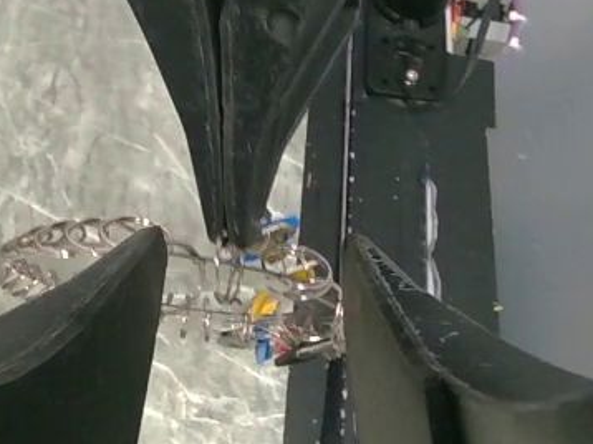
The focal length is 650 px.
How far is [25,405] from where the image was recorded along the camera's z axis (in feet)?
0.24

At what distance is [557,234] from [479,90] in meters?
0.14

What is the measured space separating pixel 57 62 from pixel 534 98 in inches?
15.73

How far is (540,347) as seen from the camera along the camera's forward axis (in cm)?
49.1

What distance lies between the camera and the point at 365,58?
53.7 cm

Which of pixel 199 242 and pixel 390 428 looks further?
pixel 199 242

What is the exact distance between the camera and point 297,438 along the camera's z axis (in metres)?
0.45

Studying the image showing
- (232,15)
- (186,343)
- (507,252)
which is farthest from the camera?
(507,252)

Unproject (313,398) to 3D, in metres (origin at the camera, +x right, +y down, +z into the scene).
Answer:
(0.012, 0.121, 0.458)

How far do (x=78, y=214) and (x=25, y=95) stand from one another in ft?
0.35

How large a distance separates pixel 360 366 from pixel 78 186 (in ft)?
1.29

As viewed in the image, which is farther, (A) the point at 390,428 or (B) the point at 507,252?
(B) the point at 507,252

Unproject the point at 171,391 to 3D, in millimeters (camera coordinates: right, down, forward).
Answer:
(-84, 113, 442)

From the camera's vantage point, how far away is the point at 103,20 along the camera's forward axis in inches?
20.33

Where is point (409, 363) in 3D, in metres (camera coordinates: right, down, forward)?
(0.014, 0.017, 0.080)

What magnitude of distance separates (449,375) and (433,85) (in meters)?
0.49

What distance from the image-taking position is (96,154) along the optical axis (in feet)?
1.58

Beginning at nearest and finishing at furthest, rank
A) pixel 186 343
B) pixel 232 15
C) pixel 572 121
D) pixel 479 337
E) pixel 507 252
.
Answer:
pixel 479 337
pixel 232 15
pixel 186 343
pixel 507 252
pixel 572 121

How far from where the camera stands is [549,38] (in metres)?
0.58

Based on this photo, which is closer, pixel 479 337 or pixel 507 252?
pixel 479 337

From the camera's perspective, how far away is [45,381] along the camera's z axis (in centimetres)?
7.8

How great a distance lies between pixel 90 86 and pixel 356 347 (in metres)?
0.43

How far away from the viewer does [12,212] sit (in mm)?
459
